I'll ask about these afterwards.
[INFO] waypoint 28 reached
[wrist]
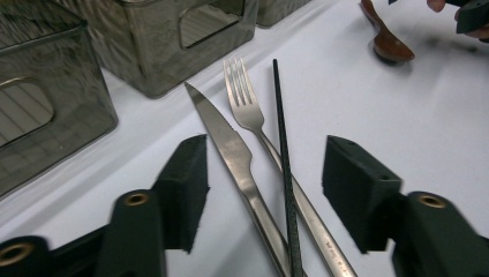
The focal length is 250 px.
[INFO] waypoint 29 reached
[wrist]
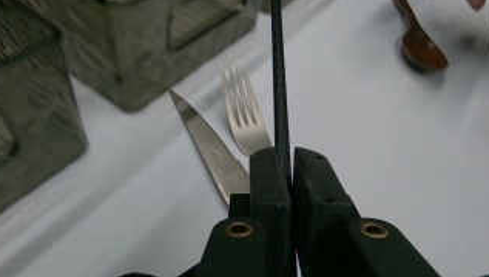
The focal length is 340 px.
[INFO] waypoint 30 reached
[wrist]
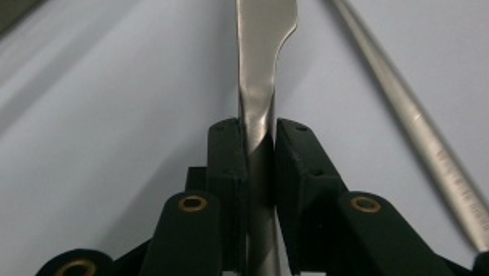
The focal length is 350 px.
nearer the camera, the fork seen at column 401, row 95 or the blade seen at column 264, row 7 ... blade
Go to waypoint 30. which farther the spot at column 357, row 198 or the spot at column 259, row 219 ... spot at column 259, row 219
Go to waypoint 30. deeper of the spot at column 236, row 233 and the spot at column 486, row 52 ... spot at column 486, row 52
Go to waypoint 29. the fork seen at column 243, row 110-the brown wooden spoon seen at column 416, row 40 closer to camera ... fork
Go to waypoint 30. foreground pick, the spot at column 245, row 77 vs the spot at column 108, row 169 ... spot at column 245, row 77
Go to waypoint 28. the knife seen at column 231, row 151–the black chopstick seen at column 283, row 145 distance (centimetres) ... 4.0
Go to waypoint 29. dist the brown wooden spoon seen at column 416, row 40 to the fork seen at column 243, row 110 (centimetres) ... 19.1
